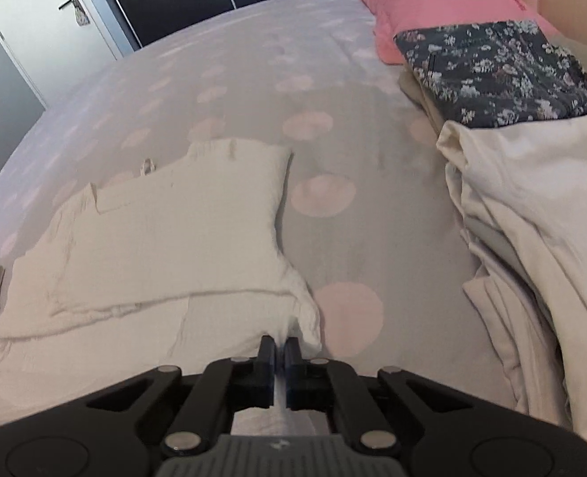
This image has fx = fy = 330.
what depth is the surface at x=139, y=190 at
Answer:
48 cm from the camera.
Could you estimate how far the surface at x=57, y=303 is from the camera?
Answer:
The camera is 36 cm from the surface at x=57, y=303.
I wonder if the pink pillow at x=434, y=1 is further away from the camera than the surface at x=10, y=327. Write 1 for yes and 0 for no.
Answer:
1
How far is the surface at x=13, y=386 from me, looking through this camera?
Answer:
Its depth is about 30 cm.
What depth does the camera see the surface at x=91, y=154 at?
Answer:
It's about 64 cm away.
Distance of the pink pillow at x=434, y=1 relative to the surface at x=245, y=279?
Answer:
Just about 71 cm.
